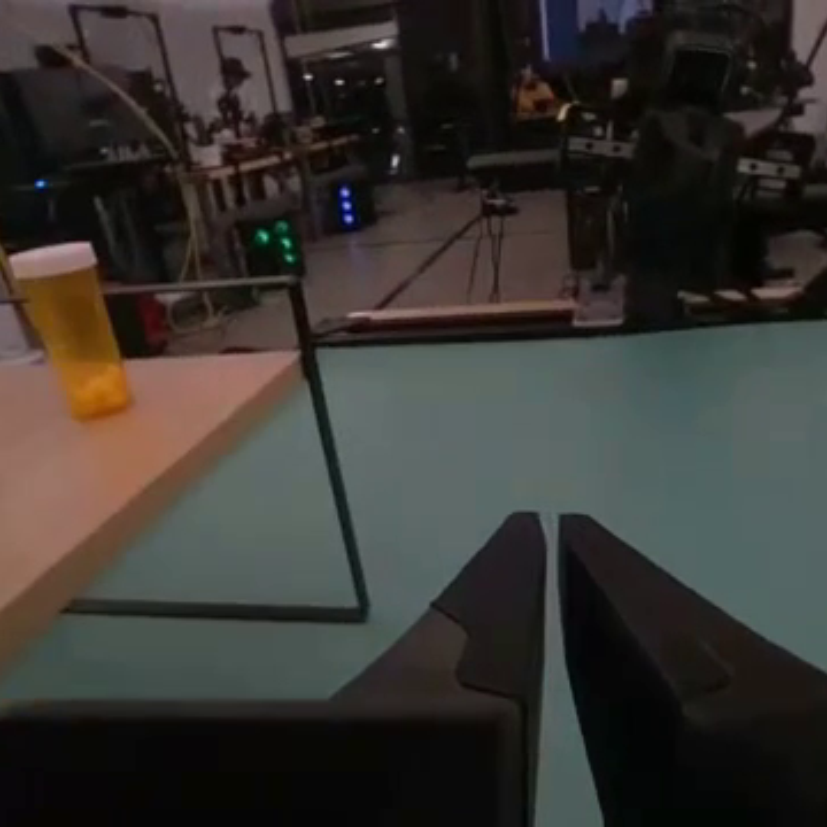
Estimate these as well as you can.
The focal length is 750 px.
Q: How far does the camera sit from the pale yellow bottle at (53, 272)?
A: 0.260 m.
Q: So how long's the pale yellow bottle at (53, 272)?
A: 0.064 m.
